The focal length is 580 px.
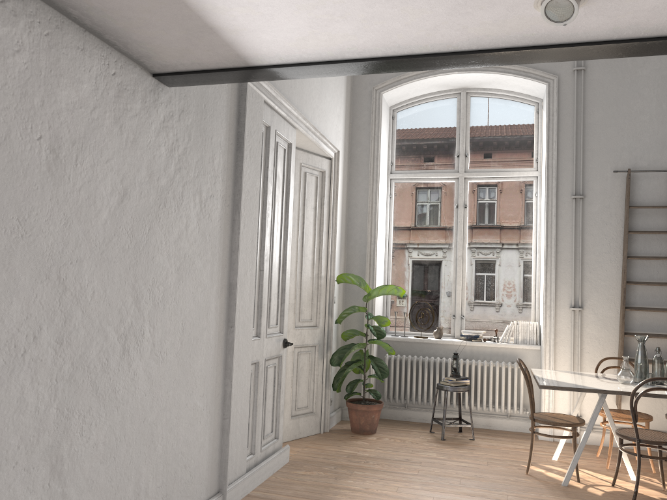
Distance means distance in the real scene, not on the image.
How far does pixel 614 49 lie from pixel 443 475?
3458 mm

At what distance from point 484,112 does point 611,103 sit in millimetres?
1395

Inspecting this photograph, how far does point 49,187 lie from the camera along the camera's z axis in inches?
87.2

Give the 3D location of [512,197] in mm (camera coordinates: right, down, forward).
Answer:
(2078, -665, 6688)

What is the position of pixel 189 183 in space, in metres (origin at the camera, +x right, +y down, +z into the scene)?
(-0.80, -0.40, 3.22)

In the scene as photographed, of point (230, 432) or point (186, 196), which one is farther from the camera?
point (230, 432)

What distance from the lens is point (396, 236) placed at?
7017 millimetres

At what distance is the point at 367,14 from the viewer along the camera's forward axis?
85.0 inches

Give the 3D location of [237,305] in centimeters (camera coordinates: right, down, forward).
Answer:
(-64, 33, 386)

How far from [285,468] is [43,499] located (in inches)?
104

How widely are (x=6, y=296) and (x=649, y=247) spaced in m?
5.74

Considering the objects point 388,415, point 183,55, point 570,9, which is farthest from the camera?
point 388,415

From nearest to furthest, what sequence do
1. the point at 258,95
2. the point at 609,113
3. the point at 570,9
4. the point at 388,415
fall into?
the point at 570,9
the point at 258,95
the point at 609,113
the point at 388,415

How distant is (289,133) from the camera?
482 cm

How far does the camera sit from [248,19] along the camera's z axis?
7.34ft

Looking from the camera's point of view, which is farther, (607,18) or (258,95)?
(258,95)

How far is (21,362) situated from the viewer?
2.10 metres

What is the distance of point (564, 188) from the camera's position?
6.06 m

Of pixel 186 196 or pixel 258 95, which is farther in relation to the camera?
pixel 258 95

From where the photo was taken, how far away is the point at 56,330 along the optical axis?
7.42 feet

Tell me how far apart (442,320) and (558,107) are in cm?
267

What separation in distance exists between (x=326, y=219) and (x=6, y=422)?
13.7 feet

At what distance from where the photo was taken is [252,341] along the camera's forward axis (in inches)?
164
